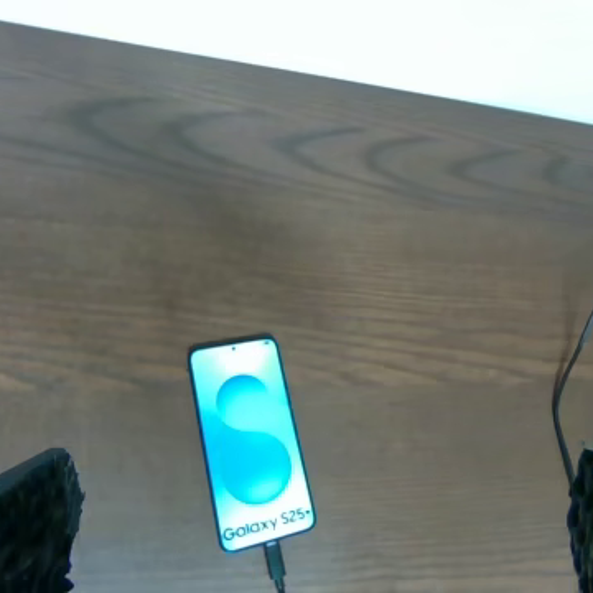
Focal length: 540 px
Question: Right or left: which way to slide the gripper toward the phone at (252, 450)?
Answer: left

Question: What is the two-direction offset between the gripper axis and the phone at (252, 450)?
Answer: left: 2.6 inches / down: 8.8 inches

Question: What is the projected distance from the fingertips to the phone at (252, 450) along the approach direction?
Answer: 10.1 inches

